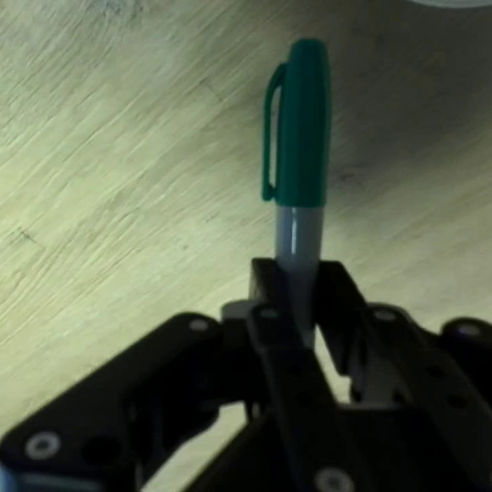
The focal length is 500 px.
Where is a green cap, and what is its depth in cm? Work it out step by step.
Position in the image: (301, 76)
Endpoints: (294, 206), (299, 40)
Size in pixels = sqrt((299 - 294)^2 + (206 - 40)^2) = 166 px
True size: about 5.1 cm
Distance = focal length * true size / size in pixels = 500 * 5.1 / 166 = 15.4 cm
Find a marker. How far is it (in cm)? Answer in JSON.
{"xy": [298, 192], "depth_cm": 16.0}
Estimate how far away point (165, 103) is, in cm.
26.6
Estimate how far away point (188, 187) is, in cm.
30.2
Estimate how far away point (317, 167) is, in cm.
15.9
